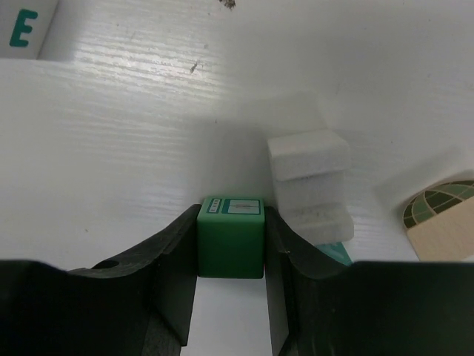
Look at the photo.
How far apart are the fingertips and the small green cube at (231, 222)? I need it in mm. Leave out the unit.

22

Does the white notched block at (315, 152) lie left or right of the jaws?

right

